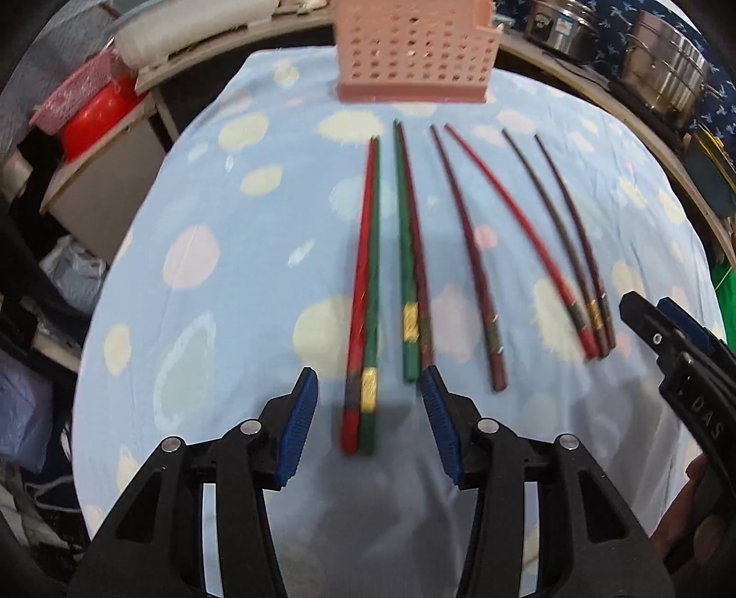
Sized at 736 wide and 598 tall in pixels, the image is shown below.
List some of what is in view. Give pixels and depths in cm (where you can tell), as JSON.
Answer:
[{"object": "light blue spotted cloth", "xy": [207, 230], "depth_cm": 17.4}, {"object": "pink perforated utensil basket", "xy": [414, 51]}, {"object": "red bowl", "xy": [92, 120]}]

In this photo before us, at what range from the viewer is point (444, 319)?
0.495 ft

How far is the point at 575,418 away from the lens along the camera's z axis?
0.122 m

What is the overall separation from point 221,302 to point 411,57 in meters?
0.292

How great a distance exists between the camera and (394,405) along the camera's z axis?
0.129 meters

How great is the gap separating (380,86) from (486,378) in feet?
0.976

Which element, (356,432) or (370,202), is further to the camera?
(370,202)

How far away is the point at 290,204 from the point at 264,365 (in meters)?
0.112

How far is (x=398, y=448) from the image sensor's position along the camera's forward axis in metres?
0.120

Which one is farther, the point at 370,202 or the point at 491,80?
the point at 491,80

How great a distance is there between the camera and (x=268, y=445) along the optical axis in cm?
7.3

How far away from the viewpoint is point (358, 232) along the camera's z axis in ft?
0.576

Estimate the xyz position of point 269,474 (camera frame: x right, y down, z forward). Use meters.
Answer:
(-0.027, 0.048, 0.063)

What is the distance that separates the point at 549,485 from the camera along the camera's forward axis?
5.7 cm

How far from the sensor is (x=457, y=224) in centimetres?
18.0

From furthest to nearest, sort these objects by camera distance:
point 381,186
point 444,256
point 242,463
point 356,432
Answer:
point 381,186
point 444,256
point 356,432
point 242,463

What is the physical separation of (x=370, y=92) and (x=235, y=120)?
0.151 metres

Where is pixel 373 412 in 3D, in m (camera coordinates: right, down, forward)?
(0.002, 0.053, 0.125)
